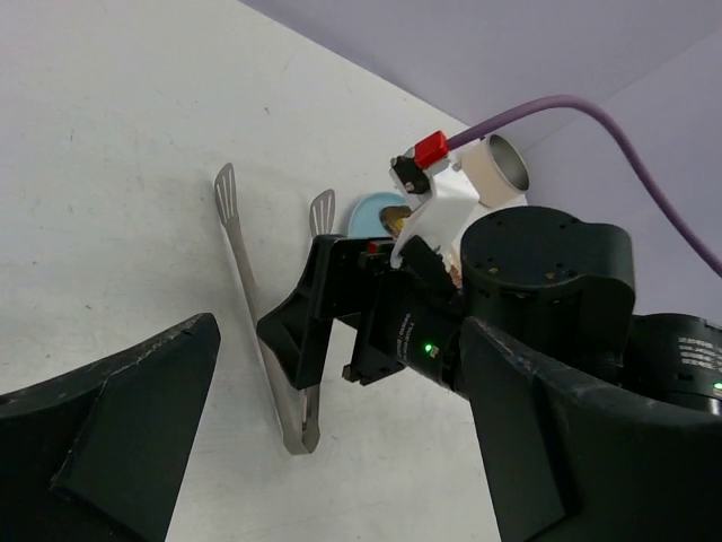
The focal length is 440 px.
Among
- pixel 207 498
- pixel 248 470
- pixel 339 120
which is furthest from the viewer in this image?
pixel 339 120

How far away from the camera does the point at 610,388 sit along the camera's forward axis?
0.084 metres

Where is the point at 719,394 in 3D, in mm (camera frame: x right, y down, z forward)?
(160, 52, 191)

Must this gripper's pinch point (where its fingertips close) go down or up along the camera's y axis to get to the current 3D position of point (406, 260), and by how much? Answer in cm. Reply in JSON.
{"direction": "up", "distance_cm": 2.5}

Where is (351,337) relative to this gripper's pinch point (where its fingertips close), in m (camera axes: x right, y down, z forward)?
(0.004, 0.049, 0.326)

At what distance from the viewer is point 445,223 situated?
27.7cm

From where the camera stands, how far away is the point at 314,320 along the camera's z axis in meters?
0.269

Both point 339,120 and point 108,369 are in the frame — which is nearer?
point 108,369

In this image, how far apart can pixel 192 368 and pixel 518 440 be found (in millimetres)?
90

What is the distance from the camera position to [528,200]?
37.61 inches

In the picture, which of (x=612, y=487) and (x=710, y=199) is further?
(x=710, y=199)

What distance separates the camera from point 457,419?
528 mm

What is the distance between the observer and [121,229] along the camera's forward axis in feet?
1.197

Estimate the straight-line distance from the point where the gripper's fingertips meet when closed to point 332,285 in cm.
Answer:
11.2

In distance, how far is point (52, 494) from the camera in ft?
0.231

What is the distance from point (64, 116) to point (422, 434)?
459 millimetres

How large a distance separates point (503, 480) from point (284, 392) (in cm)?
31.6

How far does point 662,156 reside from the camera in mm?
765

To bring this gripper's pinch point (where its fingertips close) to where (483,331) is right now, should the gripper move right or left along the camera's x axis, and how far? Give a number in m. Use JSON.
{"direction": "right", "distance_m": 0.042}

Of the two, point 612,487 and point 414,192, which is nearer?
point 612,487

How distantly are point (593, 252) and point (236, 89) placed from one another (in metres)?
0.452

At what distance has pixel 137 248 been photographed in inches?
14.44

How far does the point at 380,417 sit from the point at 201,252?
24.3cm

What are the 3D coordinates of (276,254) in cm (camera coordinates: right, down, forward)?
(-7.7, -2.1, 45.5)

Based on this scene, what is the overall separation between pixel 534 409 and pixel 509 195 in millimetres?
717

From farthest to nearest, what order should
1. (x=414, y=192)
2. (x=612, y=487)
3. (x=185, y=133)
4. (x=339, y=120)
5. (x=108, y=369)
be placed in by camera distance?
(x=339, y=120) > (x=185, y=133) > (x=414, y=192) > (x=108, y=369) > (x=612, y=487)

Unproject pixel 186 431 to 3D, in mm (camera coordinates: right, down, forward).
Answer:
(-47, 44, 125)
